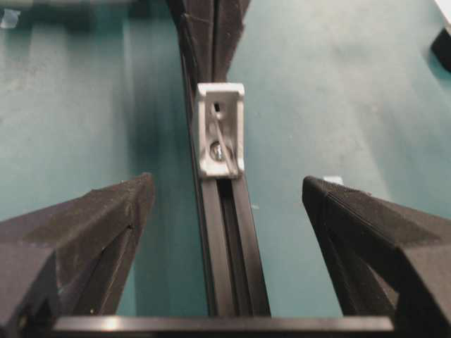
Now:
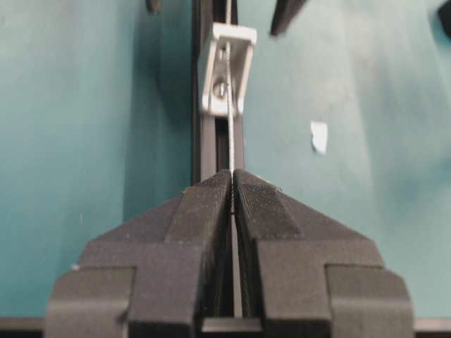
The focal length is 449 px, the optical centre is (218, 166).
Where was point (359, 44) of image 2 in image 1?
[358, 92]
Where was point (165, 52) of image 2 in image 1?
[161, 128]
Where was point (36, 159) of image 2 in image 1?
hidden
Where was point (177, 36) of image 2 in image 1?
[172, 111]
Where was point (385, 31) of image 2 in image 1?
[383, 76]
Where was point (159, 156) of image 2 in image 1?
[166, 233]
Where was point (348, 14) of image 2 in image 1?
[341, 66]
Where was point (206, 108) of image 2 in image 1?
[205, 172]
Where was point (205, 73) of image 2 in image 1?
[199, 136]
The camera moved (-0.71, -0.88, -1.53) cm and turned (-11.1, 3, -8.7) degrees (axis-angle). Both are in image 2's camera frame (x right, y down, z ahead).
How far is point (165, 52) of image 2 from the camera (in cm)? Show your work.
Match in image 1: (161, 128)
Lens distortion: small
Corrected for the turn = (161, 128) rotated by (11.1, -3, 8.7) degrees = (148, 27)
Disparity in y = 27 - 52 = -25 px
Pixels from centre = 27 - 166 = -139 px
Depth = (focal length * move down - pixels from centre * move ahead) / disparity = (449 * (-0.88) - (-139) * (-1.53)) / (-25) = (-395.12 - 212.67) / (-25) = -607.79 / (-25) = 24.3 cm
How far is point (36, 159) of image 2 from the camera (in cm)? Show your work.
Match in image 1: hidden, so can't triangulate
Depth: about 20.6 cm
